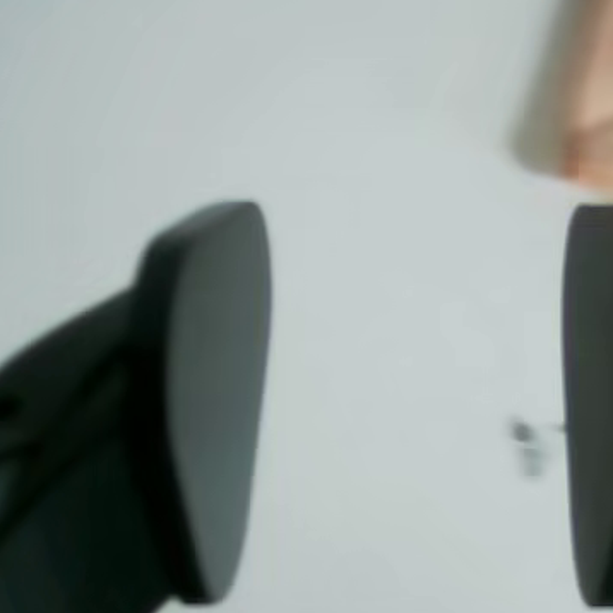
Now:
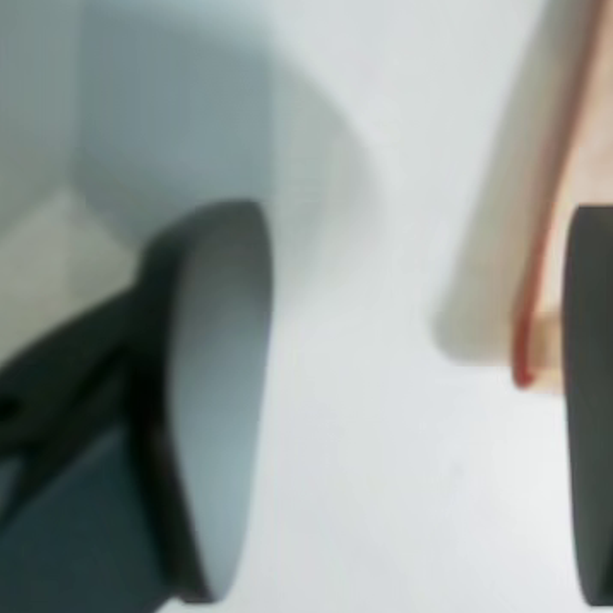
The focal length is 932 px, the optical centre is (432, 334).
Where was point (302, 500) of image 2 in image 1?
[424, 250]
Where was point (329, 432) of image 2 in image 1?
[442, 207]
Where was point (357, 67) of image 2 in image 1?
out of view
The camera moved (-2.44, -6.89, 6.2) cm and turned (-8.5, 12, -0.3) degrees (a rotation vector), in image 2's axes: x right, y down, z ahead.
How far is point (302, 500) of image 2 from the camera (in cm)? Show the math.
In image 1: (424, 250)
Lens distortion: small
Corrected for the turn = (424, 250) rotated by (8.5, -12, 0.3) degrees = (223, 103)
Shift in y = 103 - 500 = -397 px
Pixels from centre = 103 - 334 = -231 px
Depth = (focal length * move down - pixels from centre * move ahead) / shift = (932 * (-6.89) - (-231) * 6.2) / (-397) = (-6421.48 - (-1432.2)) / (-397) = -4989.28 / (-397) = 12.6 cm
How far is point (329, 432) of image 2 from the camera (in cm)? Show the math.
In image 1: (442, 207)
Lens distortion: small
Corrected for the turn = (442, 207) rotated by (8.5, -12, 0.3) degrees = (242, 57)
Shift in y = 57 - 432 = -375 px
Pixels from centre = 57 - 334 = -277 px
Depth = (focal length * move down - pixels from centre * move ahead) / shift = (932 * (-6.89) - (-277) * 6.2) / (-375) = (-6421.48 - (-1717.4)) / (-375) = -4704.08 / (-375) = 12.5 cm
